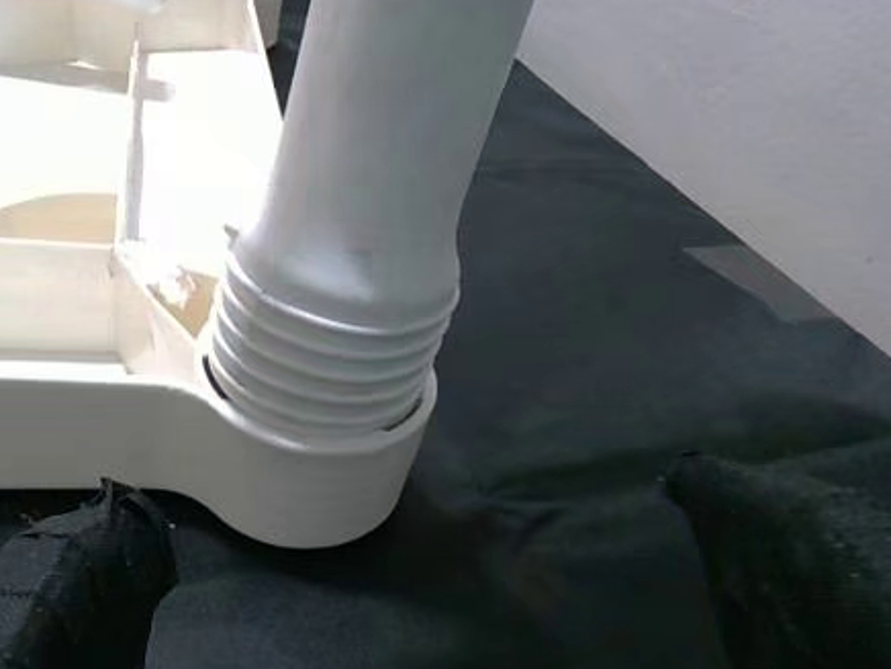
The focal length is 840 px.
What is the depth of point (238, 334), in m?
0.18
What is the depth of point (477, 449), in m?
0.26
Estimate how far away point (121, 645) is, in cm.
8.3
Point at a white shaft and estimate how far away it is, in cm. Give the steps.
Pixel: (342, 281)
Opposite edges: (282, 139), (465, 190)
Span in pixels = sqrt((465 - 282)**2 + (190 - 139)**2) = 190 px
Real span ~ 3.7 cm
Distance = focal length * real span / span in pixels = 840 * 3.7 / 190 = 16.4 cm
